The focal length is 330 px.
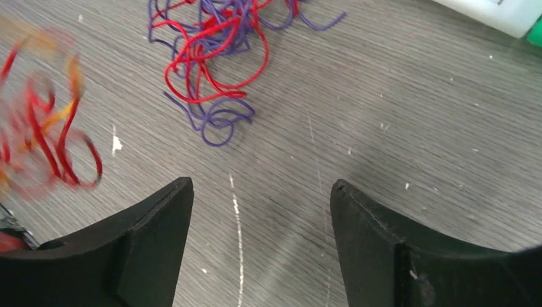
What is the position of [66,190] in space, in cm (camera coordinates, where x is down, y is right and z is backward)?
(2.9, -15.7, -25.0)

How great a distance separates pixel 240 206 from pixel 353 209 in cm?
10.0

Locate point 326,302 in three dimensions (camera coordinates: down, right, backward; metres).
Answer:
(0.080, 0.030, -0.177)

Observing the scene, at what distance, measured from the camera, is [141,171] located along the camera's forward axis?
229 mm

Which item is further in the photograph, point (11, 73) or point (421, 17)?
point (11, 73)

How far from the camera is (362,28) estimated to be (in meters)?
0.191

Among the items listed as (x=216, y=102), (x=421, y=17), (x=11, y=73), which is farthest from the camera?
(x=11, y=73)

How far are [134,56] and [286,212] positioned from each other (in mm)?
165

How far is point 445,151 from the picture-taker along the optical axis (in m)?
0.168

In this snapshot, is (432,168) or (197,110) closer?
(432,168)

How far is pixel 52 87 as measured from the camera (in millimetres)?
271

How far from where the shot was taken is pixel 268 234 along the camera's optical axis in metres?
0.193

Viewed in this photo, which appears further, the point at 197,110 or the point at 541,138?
the point at 197,110

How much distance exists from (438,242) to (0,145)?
0.346 metres

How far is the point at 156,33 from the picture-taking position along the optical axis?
9.55 inches

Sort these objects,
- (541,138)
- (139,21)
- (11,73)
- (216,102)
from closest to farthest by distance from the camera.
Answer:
(541,138) → (216,102) → (139,21) → (11,73)

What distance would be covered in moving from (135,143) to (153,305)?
0.510ft

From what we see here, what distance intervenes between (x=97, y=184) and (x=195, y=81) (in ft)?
0.347

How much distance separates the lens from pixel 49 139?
0.264 metres

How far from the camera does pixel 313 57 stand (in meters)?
0.199

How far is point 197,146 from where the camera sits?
0.217m

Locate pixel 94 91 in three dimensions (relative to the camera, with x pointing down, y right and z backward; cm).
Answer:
(-4.9, -13.8, -25.4)

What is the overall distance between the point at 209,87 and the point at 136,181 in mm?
84
